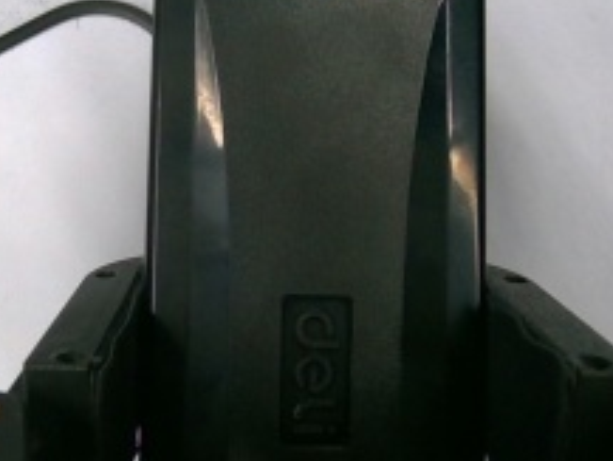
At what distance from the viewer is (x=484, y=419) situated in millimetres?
80

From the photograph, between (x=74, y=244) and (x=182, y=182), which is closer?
(x=182, y=182)

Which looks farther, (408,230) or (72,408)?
(408,230)

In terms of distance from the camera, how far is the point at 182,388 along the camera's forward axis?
7.6cm

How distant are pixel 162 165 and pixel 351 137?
0.02 m

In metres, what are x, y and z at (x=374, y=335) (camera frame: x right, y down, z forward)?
(0.008, 0.013, 0.079)

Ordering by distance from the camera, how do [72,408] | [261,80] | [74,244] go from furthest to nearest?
[74,244] → [261,80] → [72,408]

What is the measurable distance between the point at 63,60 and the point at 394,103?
82 millimetres

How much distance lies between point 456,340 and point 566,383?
0.02 meters

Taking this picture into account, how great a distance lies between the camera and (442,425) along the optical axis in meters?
0.08

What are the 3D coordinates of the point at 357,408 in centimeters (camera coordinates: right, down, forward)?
(0.6, 2.2, 7.7)

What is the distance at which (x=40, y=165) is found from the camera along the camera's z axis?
0.12 meters

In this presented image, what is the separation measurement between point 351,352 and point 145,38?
8.9 centimetres

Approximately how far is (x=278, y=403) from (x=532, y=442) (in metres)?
0.03

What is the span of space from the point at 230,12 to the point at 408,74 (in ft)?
0.08

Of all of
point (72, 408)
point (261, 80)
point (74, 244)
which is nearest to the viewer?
point (72, 408)

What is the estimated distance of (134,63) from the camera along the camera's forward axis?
0.430 ft

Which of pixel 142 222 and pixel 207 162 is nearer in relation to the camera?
pixel 207 162

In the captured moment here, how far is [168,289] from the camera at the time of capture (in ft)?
0.25

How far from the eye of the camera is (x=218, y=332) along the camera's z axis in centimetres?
7.7

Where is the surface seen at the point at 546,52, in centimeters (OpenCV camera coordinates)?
(5.5, -4.1, 15.0)

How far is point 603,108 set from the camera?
150 mm

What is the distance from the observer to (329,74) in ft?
0.26
